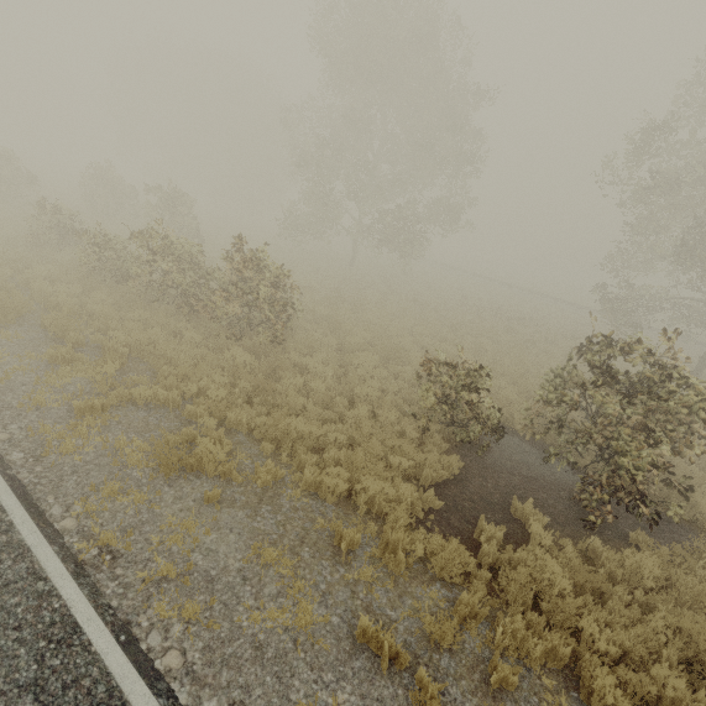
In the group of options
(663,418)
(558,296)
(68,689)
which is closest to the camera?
(68,689)

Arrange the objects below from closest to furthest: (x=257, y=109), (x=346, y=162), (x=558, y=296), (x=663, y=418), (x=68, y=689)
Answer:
(x=68, y=689) → (x=663, y=418) → (x=346, y=162) → (x=257, y=109) → (x=558, y=296)

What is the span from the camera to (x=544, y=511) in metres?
8.23

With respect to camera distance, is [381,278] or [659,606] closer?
[659,606]

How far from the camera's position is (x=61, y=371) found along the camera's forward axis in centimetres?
794

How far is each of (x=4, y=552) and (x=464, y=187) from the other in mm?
30616

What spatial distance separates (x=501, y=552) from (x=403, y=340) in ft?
29.7

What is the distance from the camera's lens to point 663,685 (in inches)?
203

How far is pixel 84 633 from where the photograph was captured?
380cm

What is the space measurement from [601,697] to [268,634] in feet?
12.8

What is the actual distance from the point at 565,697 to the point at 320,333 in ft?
38.5

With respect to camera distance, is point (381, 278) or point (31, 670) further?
point (381, 278)

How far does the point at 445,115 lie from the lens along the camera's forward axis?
2522 centimetres

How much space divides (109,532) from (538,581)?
608 cm

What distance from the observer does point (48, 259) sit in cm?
1458

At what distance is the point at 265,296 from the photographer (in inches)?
430

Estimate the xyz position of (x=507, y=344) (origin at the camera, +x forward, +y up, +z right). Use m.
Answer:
(19.45, 0.41, 7.43)

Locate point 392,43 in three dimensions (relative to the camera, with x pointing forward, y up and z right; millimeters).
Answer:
(23338, 18021, 2259)

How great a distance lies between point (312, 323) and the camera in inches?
602

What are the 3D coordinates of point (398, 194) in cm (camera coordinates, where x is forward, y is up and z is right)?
(3162, 1253, 356)

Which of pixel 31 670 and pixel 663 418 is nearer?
pixel 31 670

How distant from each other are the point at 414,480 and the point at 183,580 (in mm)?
4731
